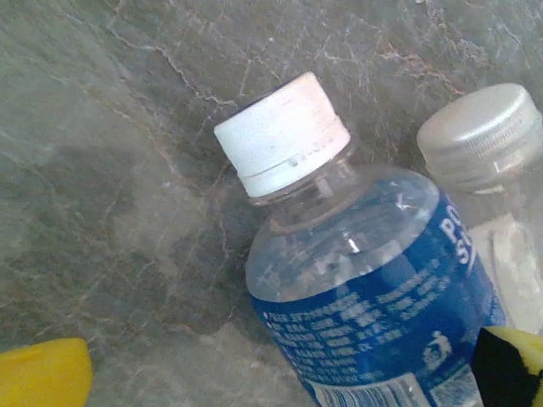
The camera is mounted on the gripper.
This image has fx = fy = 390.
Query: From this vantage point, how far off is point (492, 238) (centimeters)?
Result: The camera is 12.3 centimeters from point (492, 238).
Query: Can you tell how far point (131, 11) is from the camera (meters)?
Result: About 0.116 meters.
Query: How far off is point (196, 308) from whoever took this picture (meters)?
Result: 0.129 meters.
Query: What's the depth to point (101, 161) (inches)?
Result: 4.5 inches.
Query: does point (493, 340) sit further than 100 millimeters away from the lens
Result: No.
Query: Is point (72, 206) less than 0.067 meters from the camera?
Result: No.
